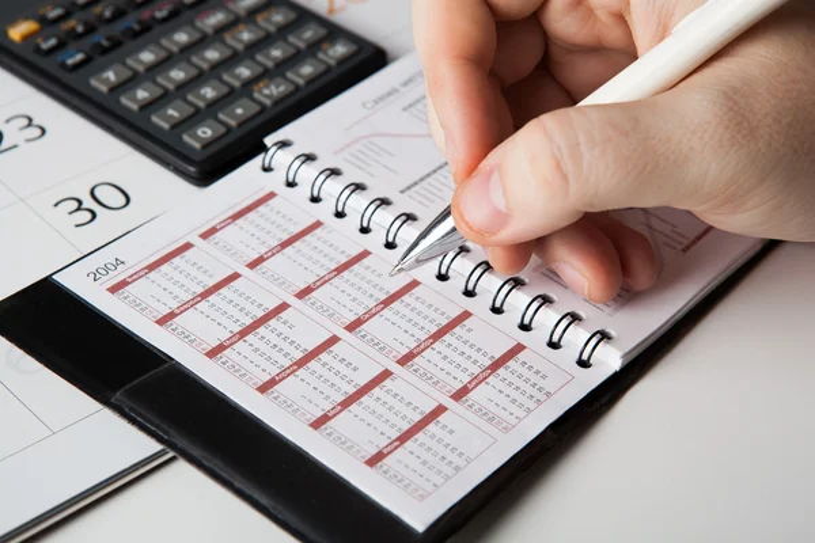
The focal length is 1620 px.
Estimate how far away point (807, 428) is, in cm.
36.0
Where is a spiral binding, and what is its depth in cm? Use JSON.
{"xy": [446, 259], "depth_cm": 38.5}
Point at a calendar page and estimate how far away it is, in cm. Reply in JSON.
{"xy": [337, 341], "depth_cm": 36.5}
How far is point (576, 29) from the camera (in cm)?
41.7
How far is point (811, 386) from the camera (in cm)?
36.8
